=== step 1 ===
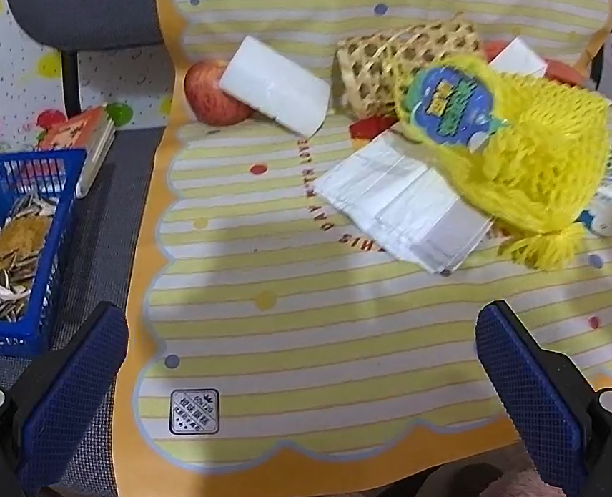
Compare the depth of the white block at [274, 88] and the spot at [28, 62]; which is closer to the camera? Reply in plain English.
The white block at [274, 88], by the look of it.

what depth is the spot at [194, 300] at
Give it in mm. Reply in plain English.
Maybe 291 mm.

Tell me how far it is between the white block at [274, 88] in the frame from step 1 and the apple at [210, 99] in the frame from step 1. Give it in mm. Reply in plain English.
Best guess: 74 mm.

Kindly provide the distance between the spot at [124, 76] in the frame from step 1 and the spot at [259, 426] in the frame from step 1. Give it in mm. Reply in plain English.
The distance is about 535 mm.

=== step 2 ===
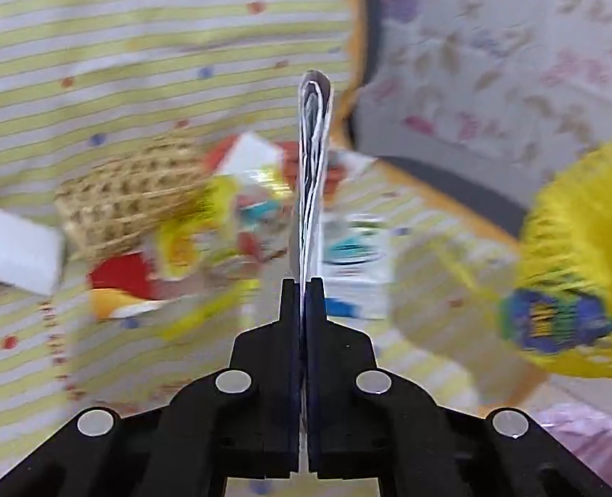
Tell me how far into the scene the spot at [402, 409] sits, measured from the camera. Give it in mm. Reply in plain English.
That's 74 mm.

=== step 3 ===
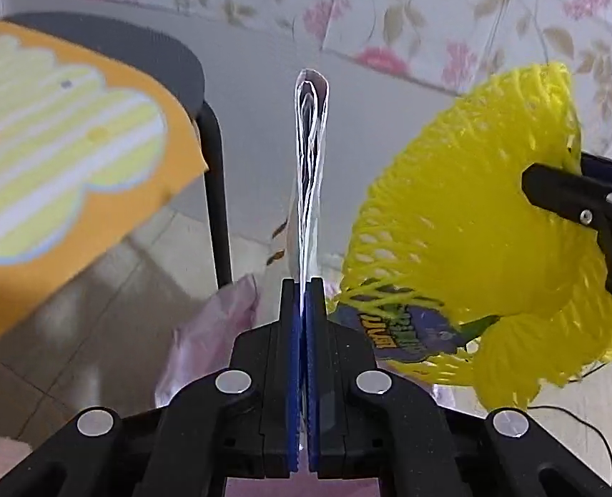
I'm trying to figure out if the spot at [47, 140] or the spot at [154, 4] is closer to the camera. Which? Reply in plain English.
The spot at [47, 140], by the look of it.

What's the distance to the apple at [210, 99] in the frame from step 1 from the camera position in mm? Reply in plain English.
It's 408 mm away.

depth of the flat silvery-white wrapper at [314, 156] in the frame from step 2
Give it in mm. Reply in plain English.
Close to 135 mm.

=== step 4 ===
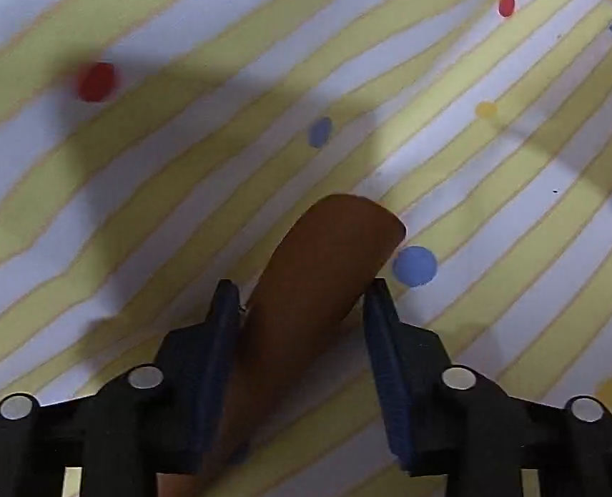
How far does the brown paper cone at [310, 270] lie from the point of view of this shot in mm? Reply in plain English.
114 mm, roughly.

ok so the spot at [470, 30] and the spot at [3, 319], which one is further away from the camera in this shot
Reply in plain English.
Probably the spot at [470, 30].

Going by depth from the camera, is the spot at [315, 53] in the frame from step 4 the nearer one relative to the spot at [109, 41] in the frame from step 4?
no

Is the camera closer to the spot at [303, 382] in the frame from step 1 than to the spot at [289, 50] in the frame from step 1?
yes

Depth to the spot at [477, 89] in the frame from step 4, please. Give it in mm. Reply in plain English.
Roughly 166 mm.

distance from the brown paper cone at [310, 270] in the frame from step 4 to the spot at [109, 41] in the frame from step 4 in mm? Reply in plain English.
approx 73 mm

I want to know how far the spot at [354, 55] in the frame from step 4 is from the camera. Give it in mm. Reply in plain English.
About 126 mm from the camera.

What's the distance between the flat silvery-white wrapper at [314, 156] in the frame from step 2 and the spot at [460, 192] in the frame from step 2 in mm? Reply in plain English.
437 mm or so.

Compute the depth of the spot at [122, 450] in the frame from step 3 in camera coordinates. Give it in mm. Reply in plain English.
Close to 69 mm.

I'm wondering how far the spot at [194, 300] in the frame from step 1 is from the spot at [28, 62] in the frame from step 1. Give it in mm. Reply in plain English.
472 mm or so.

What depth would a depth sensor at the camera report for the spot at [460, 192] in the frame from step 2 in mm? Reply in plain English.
About 526 mm.

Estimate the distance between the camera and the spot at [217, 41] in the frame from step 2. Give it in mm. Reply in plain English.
About 429 mm.

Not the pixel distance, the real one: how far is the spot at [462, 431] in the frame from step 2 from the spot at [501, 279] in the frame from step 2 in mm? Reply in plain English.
It comes to 373 mm.

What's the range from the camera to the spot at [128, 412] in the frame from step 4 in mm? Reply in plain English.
The camera is 72 mm from the spot at [128, 412] in the frame from step 4.

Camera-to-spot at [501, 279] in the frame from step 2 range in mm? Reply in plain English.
It's roughly 410 mm from the lens.

